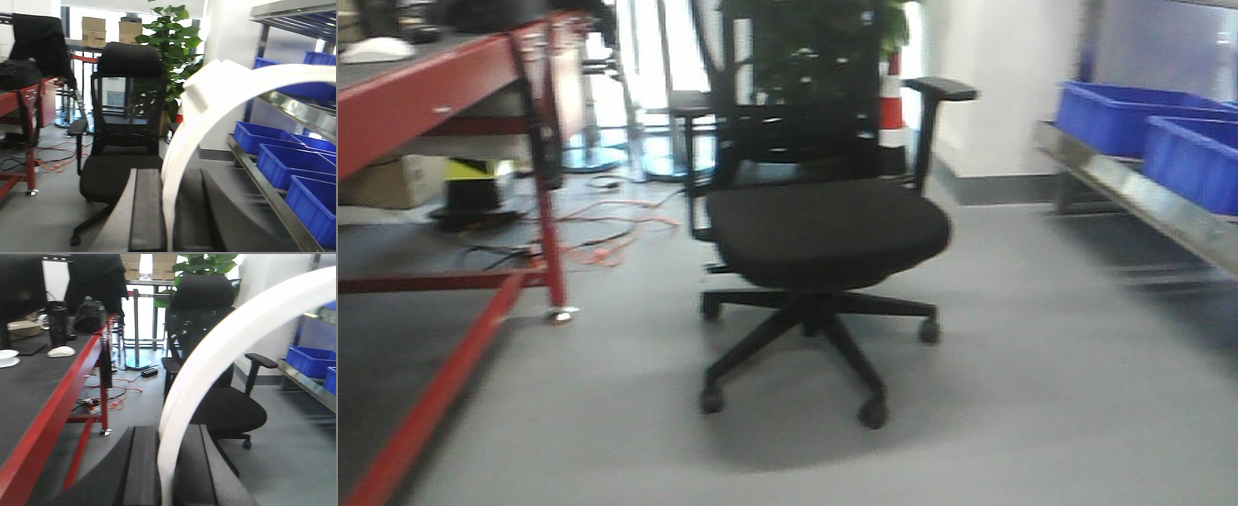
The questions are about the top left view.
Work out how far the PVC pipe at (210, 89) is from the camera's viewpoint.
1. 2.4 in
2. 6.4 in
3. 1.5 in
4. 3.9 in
4.

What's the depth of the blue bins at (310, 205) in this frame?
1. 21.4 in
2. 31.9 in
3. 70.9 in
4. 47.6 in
4.

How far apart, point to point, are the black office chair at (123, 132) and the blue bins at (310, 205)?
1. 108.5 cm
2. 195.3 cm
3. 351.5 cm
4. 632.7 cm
1.

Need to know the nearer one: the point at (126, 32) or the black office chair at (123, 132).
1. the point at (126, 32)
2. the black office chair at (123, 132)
2.

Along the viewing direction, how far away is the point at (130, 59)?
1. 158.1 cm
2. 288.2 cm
1.

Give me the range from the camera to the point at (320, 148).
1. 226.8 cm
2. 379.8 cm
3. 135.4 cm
1.

